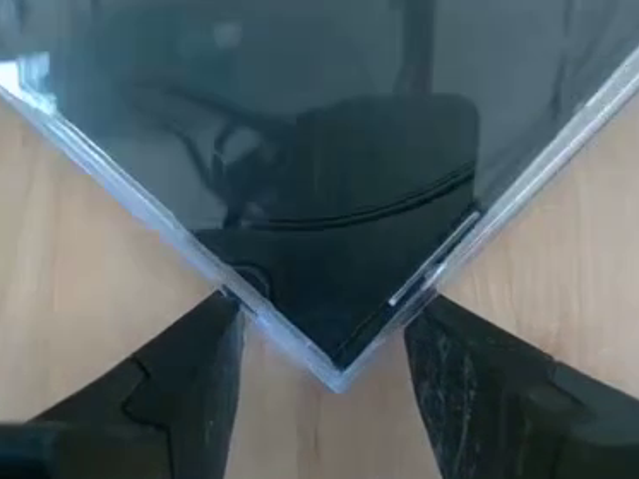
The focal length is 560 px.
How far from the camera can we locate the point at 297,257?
0.105 m

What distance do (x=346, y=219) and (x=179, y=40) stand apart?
0.050 m

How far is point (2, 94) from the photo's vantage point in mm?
106

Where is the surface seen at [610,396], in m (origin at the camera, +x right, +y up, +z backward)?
(0.034, -0.018, -0.068)

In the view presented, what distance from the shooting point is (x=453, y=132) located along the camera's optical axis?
0.112 meters

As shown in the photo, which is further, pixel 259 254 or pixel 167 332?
pixel 259 254

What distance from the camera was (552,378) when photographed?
0.235ft

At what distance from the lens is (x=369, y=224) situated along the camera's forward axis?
0.353ft

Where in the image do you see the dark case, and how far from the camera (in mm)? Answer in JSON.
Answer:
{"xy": [331, 361], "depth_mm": 101}

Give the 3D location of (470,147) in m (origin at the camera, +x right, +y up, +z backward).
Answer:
(0.029, 0.018, -0.111)

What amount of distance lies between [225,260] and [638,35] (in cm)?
10.2

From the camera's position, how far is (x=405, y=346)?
10.8 cm

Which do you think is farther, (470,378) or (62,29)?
(62,29)

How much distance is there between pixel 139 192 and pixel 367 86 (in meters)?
0.050

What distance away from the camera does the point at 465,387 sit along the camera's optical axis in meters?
0.081

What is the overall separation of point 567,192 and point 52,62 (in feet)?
0.351

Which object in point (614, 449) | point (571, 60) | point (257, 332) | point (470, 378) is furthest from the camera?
point (571, 60)

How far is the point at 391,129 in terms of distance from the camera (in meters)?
0.111
